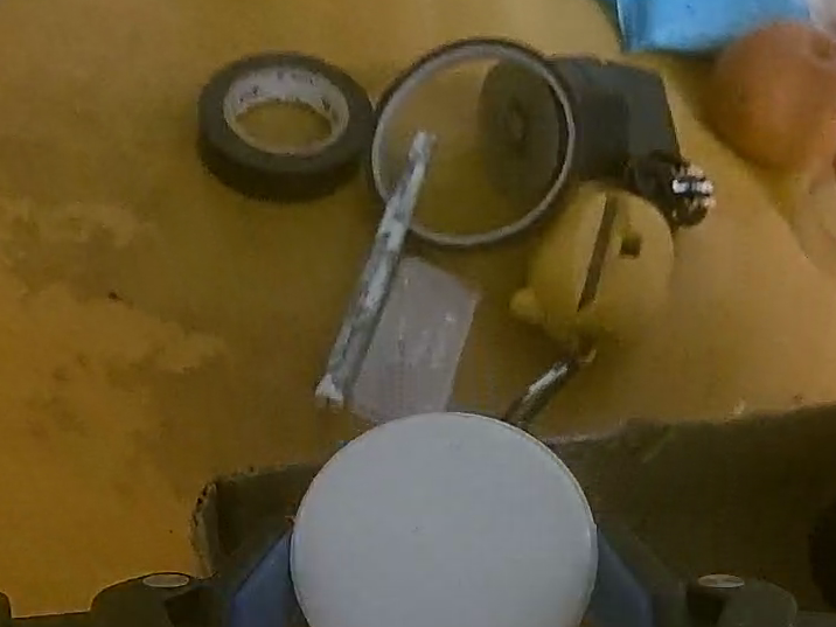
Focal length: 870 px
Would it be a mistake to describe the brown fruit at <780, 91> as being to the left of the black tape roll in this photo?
yes
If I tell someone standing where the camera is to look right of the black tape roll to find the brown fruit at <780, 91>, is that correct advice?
yes
